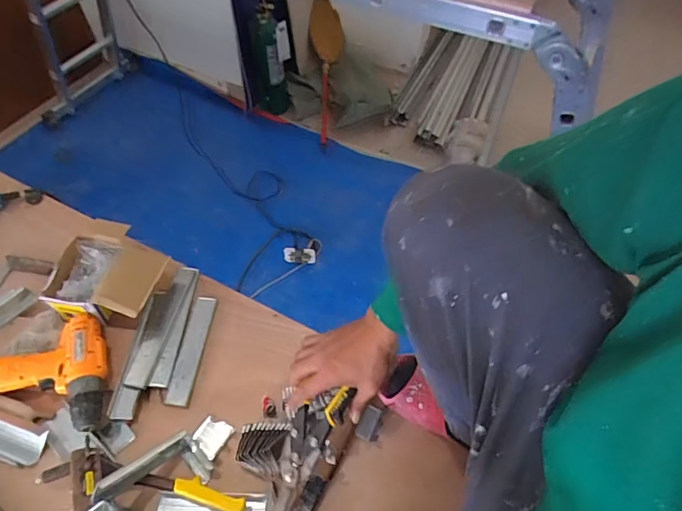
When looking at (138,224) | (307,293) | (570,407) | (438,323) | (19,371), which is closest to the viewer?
(570,407)

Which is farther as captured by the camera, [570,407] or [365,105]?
[365,105]

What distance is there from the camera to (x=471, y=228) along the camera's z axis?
322 millimetres

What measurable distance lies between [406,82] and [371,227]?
93.2 centimetres

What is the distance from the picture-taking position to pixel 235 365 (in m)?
0.772

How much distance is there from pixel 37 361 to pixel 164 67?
2.206 meters

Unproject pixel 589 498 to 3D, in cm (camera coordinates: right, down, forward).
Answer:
(16.9, 16.5, 30.6)

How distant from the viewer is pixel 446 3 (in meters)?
0.870

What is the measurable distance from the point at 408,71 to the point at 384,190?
0.745 metres

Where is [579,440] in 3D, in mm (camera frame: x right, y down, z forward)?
(166, 129, 312)

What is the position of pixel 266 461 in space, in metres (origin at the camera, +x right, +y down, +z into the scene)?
(-0.105, 0.290, 0.632)

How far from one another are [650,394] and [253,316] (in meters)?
0.659

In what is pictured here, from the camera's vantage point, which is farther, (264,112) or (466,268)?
(264,112)

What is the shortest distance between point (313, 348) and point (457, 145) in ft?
4.861

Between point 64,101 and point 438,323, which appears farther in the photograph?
point 64,101

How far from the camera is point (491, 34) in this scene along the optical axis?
36.10 inches

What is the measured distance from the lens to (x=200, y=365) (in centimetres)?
76.2

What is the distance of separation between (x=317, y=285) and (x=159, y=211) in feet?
2.476

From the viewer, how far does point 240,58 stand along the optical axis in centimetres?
191.0

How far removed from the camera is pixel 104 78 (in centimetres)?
232.4

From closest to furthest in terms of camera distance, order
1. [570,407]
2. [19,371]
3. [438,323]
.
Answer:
1. [570,407]
2. [438,323]
3. [19,371]

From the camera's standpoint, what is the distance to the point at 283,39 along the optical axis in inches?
77.34

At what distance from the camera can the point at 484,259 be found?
1.063 feet
